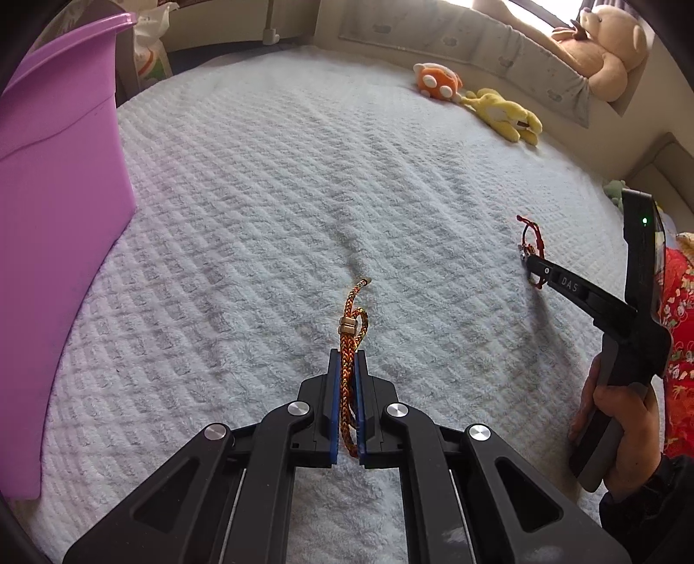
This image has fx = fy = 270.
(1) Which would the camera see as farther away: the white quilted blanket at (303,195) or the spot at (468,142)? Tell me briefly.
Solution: Looks like the spot at (468,142).
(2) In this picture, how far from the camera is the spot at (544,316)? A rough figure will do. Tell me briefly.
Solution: 21 centimeters, roughly.
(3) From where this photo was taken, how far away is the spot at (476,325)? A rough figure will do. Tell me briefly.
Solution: Somewhere near 18 centimeters.
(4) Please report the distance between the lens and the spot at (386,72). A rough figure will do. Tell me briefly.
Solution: Maybe 62 centimeters.
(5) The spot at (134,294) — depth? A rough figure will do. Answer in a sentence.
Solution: I'd say 15 centimeters.
